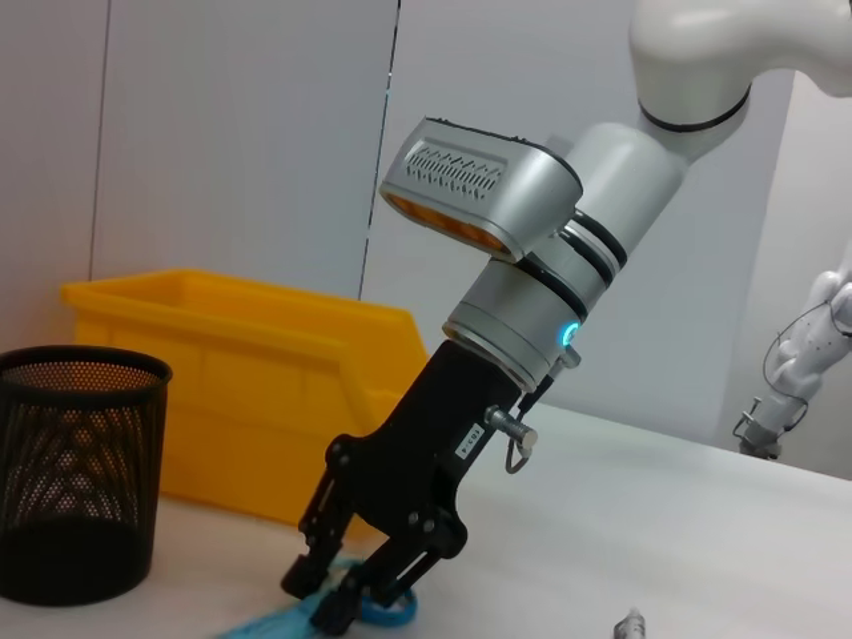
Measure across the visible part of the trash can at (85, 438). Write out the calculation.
Real size ≈ 13.0 cm
Endpoints: (85, 346), (85, 603)
Apparent size = 603 - 346 = 257 px
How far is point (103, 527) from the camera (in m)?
0.382
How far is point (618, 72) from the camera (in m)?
0.804
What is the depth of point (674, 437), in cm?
79.7
